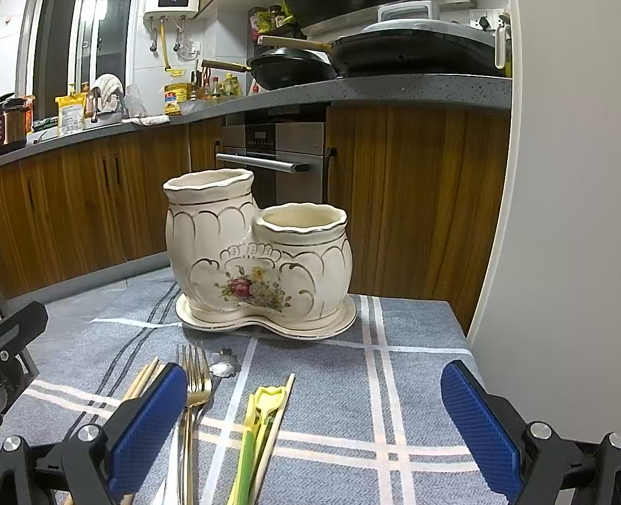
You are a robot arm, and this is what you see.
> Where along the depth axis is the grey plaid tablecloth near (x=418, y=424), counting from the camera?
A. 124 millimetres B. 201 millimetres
B
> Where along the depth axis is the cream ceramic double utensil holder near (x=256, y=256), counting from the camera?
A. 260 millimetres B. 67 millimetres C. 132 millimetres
A
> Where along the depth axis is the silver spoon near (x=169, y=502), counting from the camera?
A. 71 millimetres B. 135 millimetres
B
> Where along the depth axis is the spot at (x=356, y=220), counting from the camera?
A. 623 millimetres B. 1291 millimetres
A
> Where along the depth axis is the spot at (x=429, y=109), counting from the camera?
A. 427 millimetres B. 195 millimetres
A
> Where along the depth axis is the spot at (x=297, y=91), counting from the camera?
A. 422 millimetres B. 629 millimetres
B
